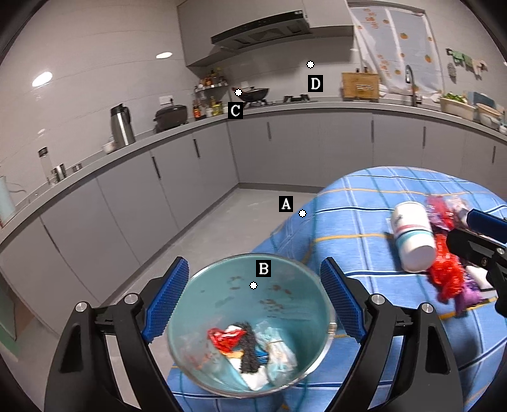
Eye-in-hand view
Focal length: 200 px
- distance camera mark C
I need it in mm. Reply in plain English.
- Around 1456 millimeters.
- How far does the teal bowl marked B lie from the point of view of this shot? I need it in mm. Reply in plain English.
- Roughly 339 millimeters.
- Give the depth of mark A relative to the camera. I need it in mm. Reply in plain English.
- I'd estimate 416 millimeters.
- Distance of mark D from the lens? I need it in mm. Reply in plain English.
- 1501 millimeters, roughly.
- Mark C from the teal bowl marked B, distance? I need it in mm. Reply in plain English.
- I'd say 1596 millimeters.
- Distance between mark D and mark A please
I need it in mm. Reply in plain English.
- approx 1861 millimeters
